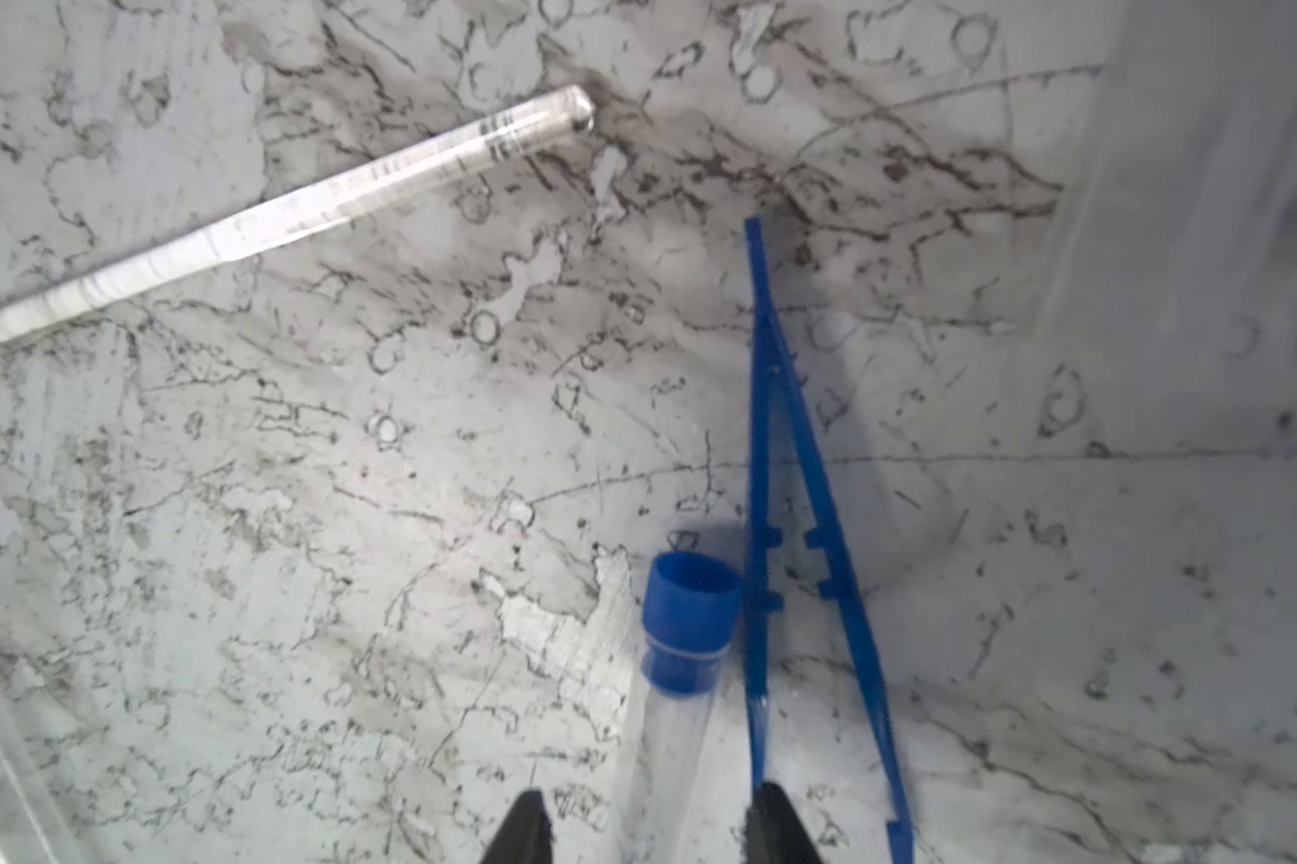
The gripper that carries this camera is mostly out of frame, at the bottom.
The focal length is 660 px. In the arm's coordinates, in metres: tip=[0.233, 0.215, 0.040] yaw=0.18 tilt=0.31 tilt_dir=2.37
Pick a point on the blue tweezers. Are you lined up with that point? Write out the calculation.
Blue tweezers: at (772, 362)
Spot straight below the gripper: (658, 707)
Gap right in the image ≈ 0.018 m
Gap up in the image ≈ 0.060 m
Image right, in the arm's axes = (cos(yaw), sin(yaw)) = (cos(0.18), sin(0.18)) = (0.984, 0.179)
Image up, in the arm's axes = (-sin(yaw), cos(yaw)) = (-0.179, 0.984)
Move = gap right × image right + gap up × image up = 0.018 × (0.984, 0.179) + 0.060 × (-0.179, 0.984) = (0.007, 0.062) m
New position = tip + move = (0.233, 0.215) + (0.007, 0.062) = (0.240, 0.277) m
Distance to move = √(0.007² + 0.062²) = 0.062 m
Lined up (within 0.02 m)? 0.062 ≥ 0.02, so no
